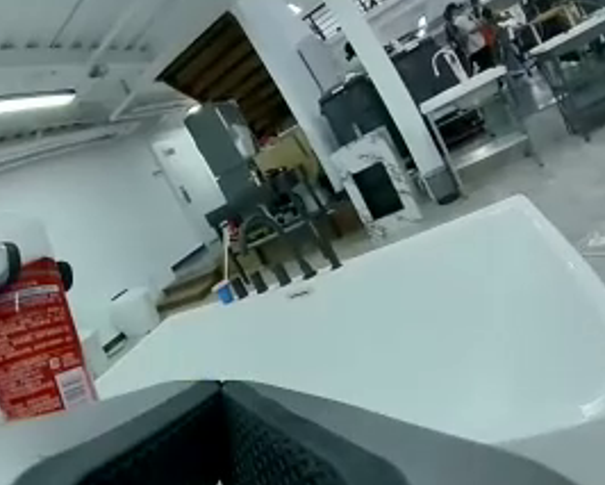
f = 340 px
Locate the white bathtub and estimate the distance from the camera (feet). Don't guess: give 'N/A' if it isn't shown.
<449, 306>, 2.5 ft

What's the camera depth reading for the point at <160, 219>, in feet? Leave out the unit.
16.2

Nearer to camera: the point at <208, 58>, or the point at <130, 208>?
point at <208, 58>

